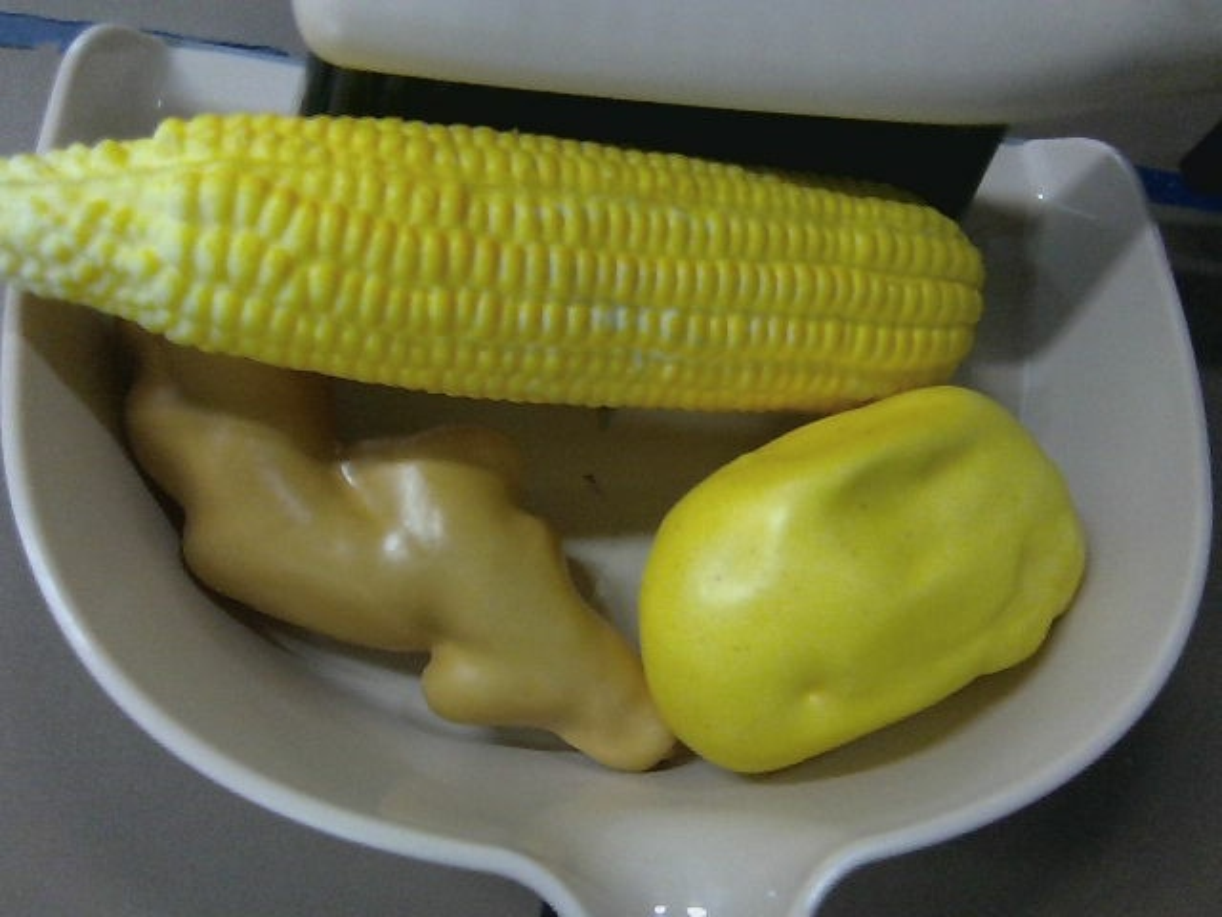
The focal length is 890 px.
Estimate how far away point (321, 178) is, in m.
0.14
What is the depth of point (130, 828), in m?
0.18
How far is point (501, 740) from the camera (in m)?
0.17
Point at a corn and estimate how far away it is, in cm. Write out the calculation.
Position in the image: (499, 258)
Edge pixels: (473, 395), (502, 133)
Apparent size = √((502 − 473)² + (395 − 133)²) = 264 px
Actual size ≈ 4.5 cm
Depth = focal length × actual size / apparent size = 890 × 4.5 / 264 = 15.2 cm
